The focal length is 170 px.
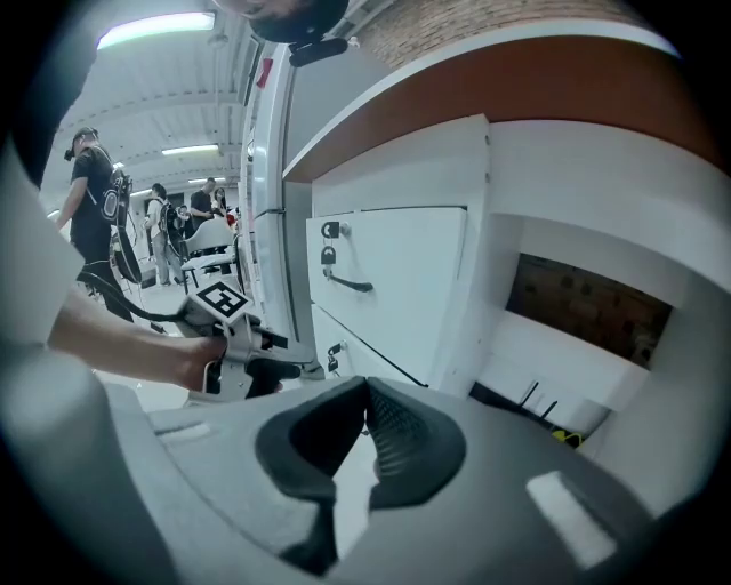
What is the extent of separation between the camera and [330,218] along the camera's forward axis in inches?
9.77

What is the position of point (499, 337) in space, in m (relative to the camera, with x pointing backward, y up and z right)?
(-0.476, -0.137, 0.452)

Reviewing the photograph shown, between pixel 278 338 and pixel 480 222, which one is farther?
pixel 278 338

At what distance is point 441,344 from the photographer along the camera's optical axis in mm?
156

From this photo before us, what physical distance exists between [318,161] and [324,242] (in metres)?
0.127

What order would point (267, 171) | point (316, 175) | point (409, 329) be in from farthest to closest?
point (267, 171) > point (316, 175) > point (409, 329)

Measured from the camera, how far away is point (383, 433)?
0.278ft

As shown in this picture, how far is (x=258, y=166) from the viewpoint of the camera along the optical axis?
522mm

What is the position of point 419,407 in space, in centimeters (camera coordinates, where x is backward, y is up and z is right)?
(-7.1, -5.2, 2.7)

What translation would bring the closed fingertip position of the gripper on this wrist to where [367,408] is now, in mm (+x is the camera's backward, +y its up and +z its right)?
(7, -18, 10)

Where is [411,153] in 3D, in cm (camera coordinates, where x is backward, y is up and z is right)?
(-13.8, 13.8, 4.8)

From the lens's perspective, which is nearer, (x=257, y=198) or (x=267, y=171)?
(x=267, y=171)

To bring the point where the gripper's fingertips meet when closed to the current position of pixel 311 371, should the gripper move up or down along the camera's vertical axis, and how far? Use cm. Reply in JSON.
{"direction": "down", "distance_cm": 30.7}

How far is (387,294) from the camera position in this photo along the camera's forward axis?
7.58 inches

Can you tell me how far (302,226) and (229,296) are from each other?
0.408 meters

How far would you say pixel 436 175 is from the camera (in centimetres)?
12.7

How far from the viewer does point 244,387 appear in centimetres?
15.5

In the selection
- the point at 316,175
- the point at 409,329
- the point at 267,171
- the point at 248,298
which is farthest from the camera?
the point at 267,171

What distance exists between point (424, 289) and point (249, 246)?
1.089m

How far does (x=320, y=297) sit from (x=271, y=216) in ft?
1.080

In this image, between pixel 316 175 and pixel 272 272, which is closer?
pixel 316 175

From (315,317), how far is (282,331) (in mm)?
311

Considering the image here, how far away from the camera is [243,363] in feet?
0.565

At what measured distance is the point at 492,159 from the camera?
3.79 inches

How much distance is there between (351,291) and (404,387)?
0.572ft

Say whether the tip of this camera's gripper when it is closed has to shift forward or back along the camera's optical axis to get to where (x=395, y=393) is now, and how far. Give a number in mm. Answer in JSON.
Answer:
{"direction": "back", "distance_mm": 22}

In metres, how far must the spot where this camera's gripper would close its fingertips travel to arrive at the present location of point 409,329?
0.094
